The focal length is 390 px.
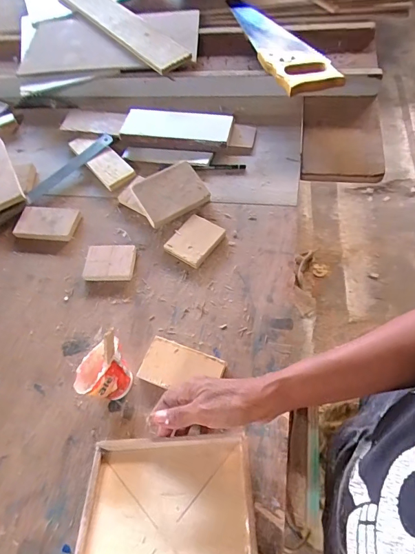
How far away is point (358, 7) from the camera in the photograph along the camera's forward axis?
97.4 cm

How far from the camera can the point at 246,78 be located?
760 millimetres

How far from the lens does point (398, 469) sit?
285mm

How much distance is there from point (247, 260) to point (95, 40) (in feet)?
2.153

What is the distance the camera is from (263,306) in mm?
517

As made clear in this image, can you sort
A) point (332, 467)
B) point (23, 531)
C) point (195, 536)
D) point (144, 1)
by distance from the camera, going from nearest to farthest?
point (195, 536), point (23, 531), point (332, 467), point (144, 1)

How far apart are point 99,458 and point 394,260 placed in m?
1.453

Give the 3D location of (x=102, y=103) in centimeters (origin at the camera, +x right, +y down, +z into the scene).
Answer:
(-21.8, -36.2, 81.5)

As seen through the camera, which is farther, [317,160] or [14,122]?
[14,122]

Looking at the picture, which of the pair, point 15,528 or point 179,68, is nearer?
point 15,528

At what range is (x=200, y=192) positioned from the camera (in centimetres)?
60.9

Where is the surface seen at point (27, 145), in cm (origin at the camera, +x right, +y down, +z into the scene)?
(-34.3, -25.2, 74.8)

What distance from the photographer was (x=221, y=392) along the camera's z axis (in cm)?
35.9

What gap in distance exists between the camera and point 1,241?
2.052ft

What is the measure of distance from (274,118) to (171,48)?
255mm

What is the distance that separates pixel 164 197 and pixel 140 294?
16.3 centimetres

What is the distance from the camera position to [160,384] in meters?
0.468

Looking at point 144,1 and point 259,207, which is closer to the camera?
point 259,207

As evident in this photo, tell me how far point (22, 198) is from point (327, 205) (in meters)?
1.439

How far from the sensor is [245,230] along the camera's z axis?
0.588m

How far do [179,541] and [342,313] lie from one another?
119.4cm

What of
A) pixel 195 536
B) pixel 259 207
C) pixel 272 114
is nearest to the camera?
pixel 195 536

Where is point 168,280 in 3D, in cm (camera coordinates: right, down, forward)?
(-5.5, 0.4, 55.5)
